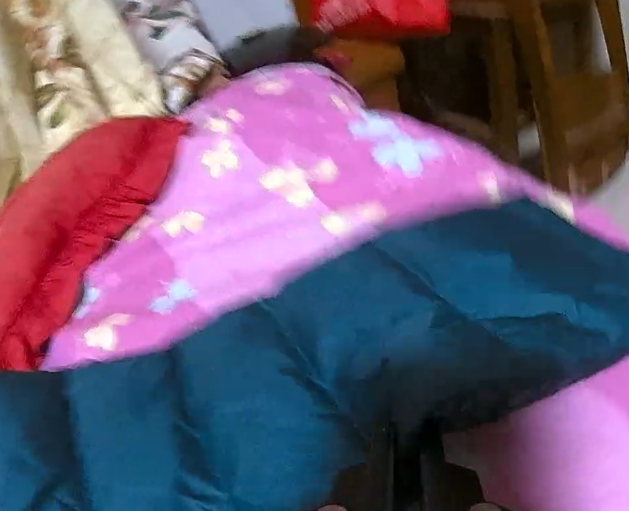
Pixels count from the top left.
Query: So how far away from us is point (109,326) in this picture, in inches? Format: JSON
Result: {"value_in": 12.3}
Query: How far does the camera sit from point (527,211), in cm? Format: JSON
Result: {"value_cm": 23.3}
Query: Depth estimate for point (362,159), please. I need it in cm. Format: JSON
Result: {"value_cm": 33.4}
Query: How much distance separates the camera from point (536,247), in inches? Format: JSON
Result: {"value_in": 8.3}
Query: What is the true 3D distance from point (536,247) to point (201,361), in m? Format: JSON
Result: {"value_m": 0.199}
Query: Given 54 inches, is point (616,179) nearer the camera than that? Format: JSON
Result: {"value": true}
